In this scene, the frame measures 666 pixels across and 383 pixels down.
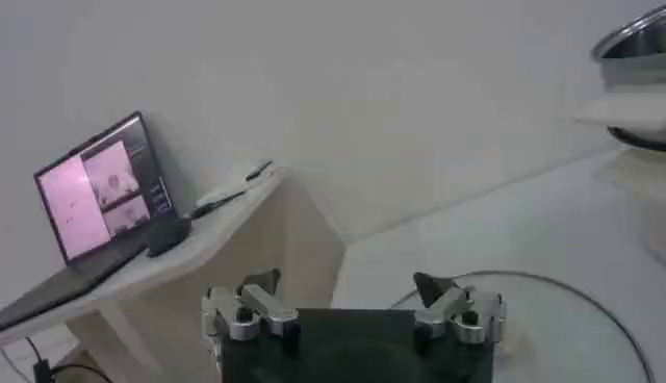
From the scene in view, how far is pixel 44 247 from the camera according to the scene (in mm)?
904

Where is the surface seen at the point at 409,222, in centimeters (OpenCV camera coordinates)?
(15.1, 5.2, 69.0)

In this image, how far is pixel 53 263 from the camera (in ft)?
3.015

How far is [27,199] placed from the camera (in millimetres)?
855

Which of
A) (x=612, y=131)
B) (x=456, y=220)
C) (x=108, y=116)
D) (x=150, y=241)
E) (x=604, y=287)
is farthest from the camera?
(x=108, y=116)

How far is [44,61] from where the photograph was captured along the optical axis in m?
0.724

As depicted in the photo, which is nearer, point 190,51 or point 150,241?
point 150,241

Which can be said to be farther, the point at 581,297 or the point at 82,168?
the point at 82,168

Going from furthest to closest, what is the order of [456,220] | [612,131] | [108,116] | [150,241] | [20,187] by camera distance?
[20,187]
[108,116]
[456,220]
[150,241]
[612,131]

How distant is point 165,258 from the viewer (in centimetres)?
45.7

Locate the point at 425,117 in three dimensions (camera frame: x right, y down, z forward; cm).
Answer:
(16.5, -14.3, 62.1)

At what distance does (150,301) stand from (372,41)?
2.698 ft

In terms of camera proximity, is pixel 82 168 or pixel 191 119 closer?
pixel 191 119

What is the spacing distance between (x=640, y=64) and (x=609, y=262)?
22.0 cm

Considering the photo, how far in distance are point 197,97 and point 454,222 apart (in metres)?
0.550

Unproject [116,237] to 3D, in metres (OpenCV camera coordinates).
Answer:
(-0.476, 0.091, 0.746)

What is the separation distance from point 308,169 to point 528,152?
407 mm

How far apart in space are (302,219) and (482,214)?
0.353 m

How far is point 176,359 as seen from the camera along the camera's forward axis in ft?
3.088

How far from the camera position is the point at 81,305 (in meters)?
0.461

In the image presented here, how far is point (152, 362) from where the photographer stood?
0.956 m

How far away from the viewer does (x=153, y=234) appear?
1.707 ft

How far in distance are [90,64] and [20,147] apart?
301 mm
